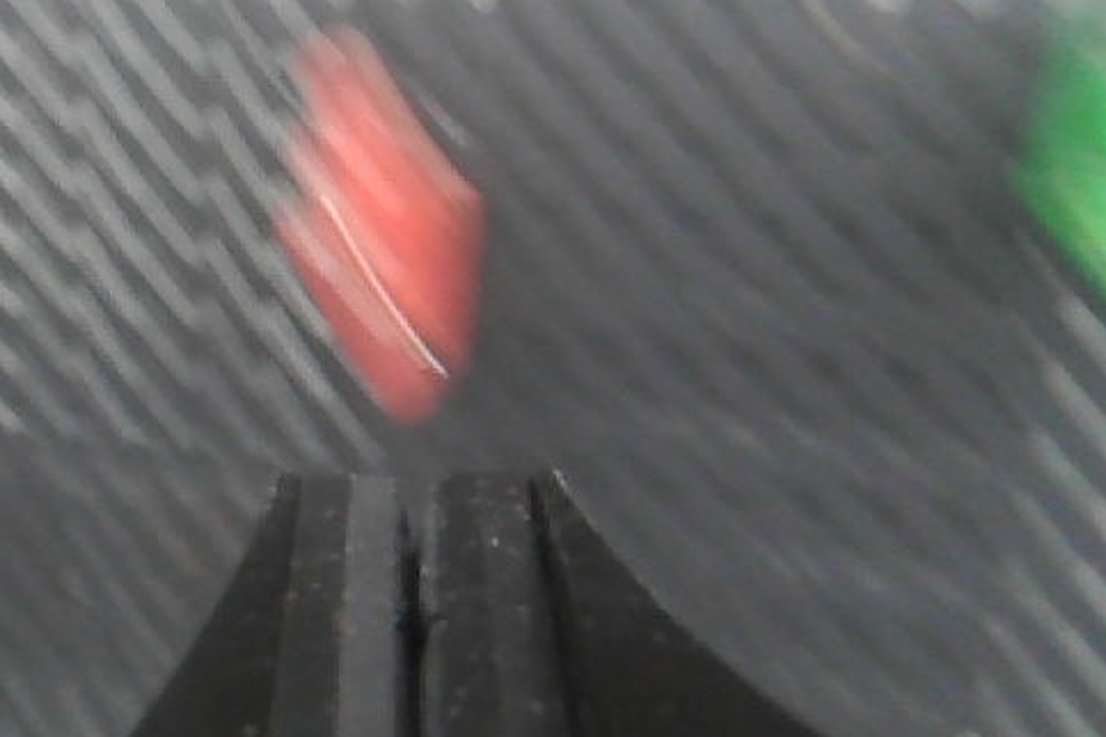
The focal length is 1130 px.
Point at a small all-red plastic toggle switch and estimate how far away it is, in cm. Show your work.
Pixel: (385, 225)
Opposite edges: (296, 69), (463, 366)
Apparent span = sqrt((463 - 296)**2 + (366 - 69)**2) = 341 px
Physical span ~ 8.4 cm
Depth = focal length * physical span / apparent span = 1130 * 8.4 / 341 = 27.8 cm
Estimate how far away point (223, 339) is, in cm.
29.4
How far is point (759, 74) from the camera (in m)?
0.253
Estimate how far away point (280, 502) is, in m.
0.105
